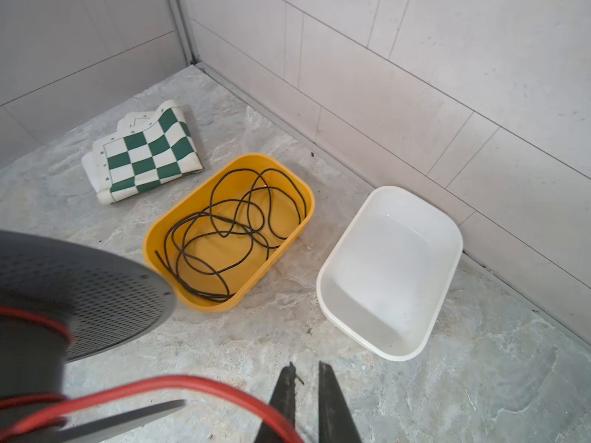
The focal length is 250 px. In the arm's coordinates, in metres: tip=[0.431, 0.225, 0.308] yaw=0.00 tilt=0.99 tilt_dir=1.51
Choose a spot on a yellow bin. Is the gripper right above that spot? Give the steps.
Yellow bin: at (222, 251)
Where the gripper would land: (284, 389)
Offset right in the picture ≈ -0.111 m
Offset up in the picture ≈ 0.186 m
Picture right, in the arm's axes = (cos(yaw), sin(yaw)) = (cos(0.00), sin(0.00)) = (1.000, 0.000)
Picture up, in the arm's axes = (-sin(yaw), cos(yaw)) = (0.000, 1.000)
Move = offset right × picture right + offset up × picture up = -0.111 × (1.000, 0.000) + 0.186 × (0.000, 1.000) = (-0.111, 0.186) m
Goal = tip + move = (0.431, 0.225) + (-0.111, 0.186) = (0.320, 0.411) m
Length of the move = √((-0.111)² + 0.186²) = 0.217 m
Lined up (within 0.02 m)? 0.217 ≥ 0.02, so no
